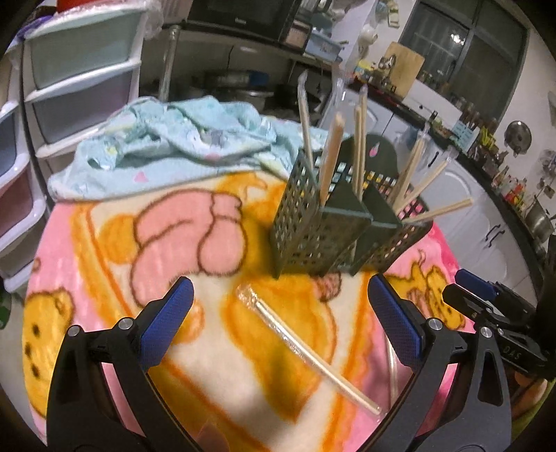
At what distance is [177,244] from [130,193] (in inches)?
4.27

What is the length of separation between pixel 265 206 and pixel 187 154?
15.7cm

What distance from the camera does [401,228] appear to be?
0.664 ft

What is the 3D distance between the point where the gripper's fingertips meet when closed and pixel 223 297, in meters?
0.095

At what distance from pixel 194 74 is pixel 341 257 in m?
0.990

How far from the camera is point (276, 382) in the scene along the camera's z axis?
15.4cm

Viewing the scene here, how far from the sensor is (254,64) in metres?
1.020

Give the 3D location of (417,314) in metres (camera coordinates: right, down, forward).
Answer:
(0.058, 0.038, 0.069)

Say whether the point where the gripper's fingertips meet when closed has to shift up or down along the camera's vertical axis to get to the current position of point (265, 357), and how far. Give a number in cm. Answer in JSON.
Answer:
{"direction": "down", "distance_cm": 9.1}

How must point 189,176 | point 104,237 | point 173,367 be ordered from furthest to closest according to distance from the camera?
point 189,176 > point 104,237 > point 173,367

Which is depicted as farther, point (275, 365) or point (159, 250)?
point (159, 250)

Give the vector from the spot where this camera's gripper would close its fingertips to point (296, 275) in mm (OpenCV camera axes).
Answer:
(22, 27, 113)

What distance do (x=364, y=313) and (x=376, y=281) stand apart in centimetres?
16.7

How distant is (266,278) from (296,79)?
5.049 ft

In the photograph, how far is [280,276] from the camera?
0.236 m

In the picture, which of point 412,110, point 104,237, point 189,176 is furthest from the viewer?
point 412,110

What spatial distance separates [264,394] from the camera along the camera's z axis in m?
0.144

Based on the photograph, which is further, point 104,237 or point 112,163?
point 112,163

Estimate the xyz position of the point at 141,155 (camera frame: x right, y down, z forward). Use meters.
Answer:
(-0.208, -0.101, 0.270)

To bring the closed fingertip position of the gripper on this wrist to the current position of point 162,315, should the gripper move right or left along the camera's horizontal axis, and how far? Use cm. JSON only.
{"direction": "left", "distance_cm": 4.9}

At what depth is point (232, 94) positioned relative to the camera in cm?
72.3

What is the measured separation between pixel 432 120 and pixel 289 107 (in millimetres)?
1206

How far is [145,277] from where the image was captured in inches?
7.15

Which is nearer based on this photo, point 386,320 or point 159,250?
point 386,320

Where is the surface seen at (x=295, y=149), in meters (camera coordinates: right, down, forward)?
(0.032, -0.134, 0.383)

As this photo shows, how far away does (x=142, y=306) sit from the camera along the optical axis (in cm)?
16.2

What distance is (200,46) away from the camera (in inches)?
27.13
